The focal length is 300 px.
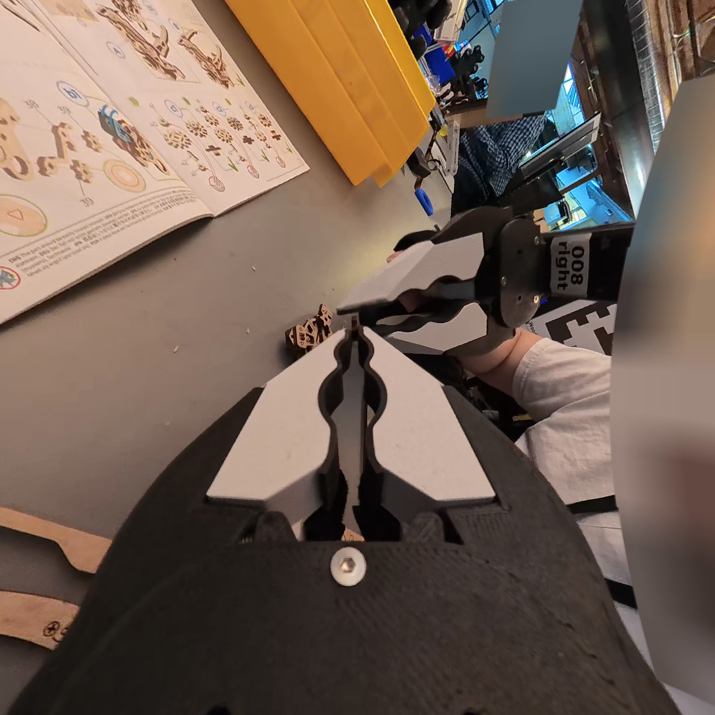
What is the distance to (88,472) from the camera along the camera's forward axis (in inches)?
4.06

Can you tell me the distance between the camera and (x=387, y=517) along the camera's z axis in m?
0.197

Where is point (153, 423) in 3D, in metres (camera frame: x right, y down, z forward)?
(-0.083, 0.027, 0.123)

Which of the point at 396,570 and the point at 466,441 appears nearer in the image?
the point at 396,570

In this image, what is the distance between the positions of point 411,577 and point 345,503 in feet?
0.486

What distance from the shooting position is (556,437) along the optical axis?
1.170ft

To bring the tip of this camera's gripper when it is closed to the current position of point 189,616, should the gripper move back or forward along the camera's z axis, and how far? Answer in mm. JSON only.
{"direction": "back", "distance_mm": 108}

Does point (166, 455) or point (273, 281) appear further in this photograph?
point (273, 281)

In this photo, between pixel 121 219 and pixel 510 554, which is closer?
pixel 510 554

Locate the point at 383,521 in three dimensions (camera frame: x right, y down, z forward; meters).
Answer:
(0.017, 0.107, 0.196)

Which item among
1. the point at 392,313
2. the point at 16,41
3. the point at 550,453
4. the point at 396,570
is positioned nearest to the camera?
the point at 396,570

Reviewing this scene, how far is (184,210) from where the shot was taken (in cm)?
15.0

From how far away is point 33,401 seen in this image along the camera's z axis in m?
0.099

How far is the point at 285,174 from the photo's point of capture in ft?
0.844

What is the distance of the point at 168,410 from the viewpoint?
0.421 feet

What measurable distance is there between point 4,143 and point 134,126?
2.78 inches

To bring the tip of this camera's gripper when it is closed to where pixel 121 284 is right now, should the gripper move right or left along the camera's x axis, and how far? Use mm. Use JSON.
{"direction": "left", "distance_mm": 102}

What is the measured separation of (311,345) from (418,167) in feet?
2.504

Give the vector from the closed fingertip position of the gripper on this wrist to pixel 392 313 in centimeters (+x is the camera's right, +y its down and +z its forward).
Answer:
(2.9, -2.1, 9.2)

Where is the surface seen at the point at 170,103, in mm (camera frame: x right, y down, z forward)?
(-114, -155, 183)

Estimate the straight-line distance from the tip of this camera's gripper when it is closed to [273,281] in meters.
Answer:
0.085

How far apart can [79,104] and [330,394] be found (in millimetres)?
165

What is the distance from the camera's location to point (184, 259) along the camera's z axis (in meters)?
0.158

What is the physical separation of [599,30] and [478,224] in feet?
21.513

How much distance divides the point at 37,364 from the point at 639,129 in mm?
6900

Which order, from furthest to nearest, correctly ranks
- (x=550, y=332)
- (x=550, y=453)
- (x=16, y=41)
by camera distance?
(x=550, y=332) → (x=550, y=453) → (x=16, y=41)

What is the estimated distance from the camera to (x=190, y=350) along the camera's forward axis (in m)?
0.145
